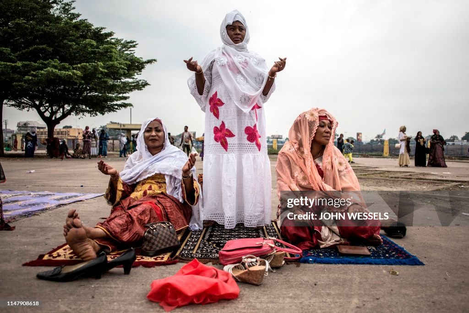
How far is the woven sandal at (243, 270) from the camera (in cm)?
213.7
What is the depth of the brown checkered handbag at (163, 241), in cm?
259.2
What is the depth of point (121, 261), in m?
2.174
